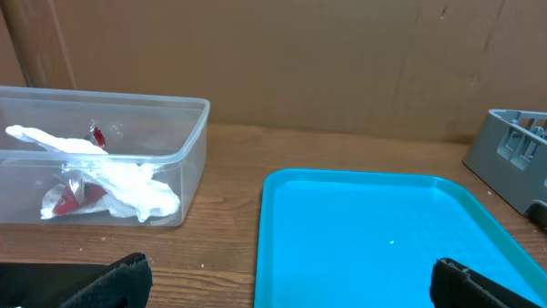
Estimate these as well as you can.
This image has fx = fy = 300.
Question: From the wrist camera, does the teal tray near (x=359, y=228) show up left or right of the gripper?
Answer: right

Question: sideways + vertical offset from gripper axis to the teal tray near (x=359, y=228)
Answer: 8.3cm right / 15.8cm down

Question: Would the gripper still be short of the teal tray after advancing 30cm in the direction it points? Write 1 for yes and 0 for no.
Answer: 0

